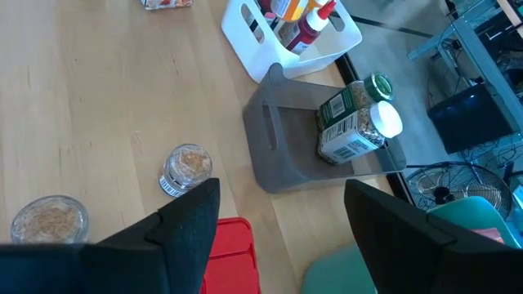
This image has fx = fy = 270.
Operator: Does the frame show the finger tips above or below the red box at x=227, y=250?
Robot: above
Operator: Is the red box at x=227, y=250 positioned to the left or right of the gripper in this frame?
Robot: left
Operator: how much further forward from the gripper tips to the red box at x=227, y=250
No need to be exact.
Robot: 0.06 m
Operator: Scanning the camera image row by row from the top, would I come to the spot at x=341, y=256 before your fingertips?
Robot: no
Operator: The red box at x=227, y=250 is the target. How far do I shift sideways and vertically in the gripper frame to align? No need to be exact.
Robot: 0.03 m to the left / 0.08 m down
